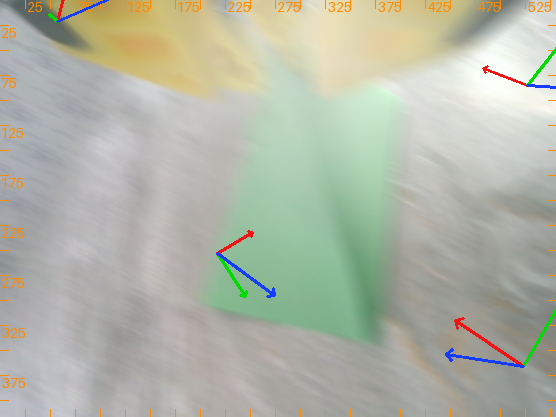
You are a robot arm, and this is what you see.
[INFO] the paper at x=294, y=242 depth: 15.7 centimetres
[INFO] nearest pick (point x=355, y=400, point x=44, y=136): Point x=355, y=400
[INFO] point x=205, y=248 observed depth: 20.8 centimetres
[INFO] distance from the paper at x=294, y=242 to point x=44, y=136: 71.7 centimetres
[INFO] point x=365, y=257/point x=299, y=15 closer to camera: Point x=365, y=257
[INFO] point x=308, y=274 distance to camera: 14.5 centimetres
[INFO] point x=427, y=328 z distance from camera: 10.6 centimetres
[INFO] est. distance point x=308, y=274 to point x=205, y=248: 8.5 centimetres
